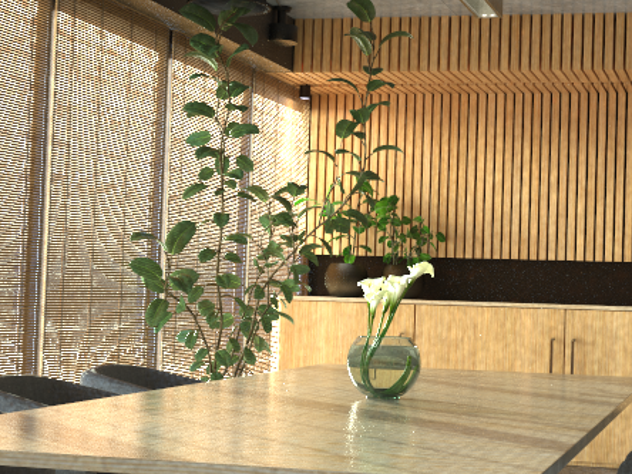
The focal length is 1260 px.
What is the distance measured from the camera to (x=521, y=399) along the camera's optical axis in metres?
5.06

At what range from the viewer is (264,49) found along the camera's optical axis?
31.5 ft

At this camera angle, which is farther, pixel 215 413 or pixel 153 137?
pixel 153 137

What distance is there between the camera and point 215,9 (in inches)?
309

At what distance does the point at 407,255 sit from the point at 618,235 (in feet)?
6.02

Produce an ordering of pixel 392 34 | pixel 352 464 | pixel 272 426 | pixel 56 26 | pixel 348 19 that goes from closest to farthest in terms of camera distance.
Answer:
pixel 352 464 < pixel 272 426 < pixel 56 26 < pixel 392 34 < pixel 348 19

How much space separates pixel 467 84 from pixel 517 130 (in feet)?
2.05

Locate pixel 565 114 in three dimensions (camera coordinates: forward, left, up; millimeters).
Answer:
(10576, -2118, 1042)

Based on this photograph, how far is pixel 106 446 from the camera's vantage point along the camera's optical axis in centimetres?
338

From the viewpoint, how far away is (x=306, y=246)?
29.9ft

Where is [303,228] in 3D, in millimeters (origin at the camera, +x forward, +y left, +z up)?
(11233, 101, 76)

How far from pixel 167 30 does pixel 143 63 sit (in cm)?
45

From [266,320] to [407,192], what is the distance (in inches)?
108

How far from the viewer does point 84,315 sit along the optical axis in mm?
7648

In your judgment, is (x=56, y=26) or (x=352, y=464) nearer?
(x=352, y=464)

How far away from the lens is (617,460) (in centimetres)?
971

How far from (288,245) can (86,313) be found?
8.19 feet

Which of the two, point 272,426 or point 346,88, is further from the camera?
point 346,88

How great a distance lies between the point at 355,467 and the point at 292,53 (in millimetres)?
7416

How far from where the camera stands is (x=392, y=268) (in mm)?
10547

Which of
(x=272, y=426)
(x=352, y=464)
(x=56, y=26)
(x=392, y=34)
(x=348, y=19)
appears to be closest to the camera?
(x=352, y=464)

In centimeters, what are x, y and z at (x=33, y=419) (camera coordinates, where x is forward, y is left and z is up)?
(400, 86, -56)

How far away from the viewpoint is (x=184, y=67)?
8862 mm
